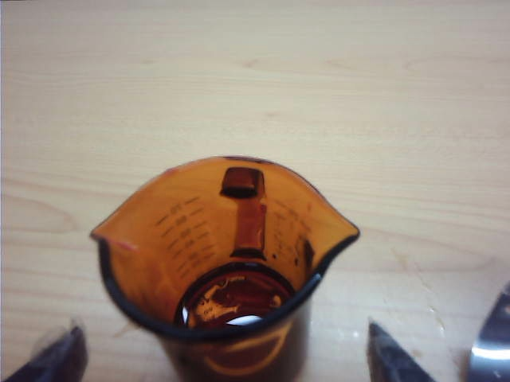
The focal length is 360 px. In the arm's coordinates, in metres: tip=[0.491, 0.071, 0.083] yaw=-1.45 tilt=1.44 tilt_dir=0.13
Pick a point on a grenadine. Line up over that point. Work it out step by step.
Grenadine: pixel (233, 299)
Where the gripper would land: below the image
Error right in the image ≈ -0.005 m
Error up in the image ≈ 0.033 m
Image right, in the arm's axes = (cos(yaw), sin(yaw)) = (cos(-1.45), sin(-1.45)) = (0.121, -0.993)
Image up, in the arm's axes = (-sin(yaw), cos(yaw)) = (0.993, 0.121)
Move = error right × image right + error up × image up = -0.005 × (0.121, -0.993) + 0.033 × (0.993, 0.121) = (0.032, 0.009) m
Target = tip + move = (0.491, 0.071) + (0.032, 0.009) = (0.523, 0.080) m
Length of the move = √(0.032² + 0.009²) = 0.033 m
Lined up before the move (within 0.02 m)? 0.033 ≥ 0.02, so no
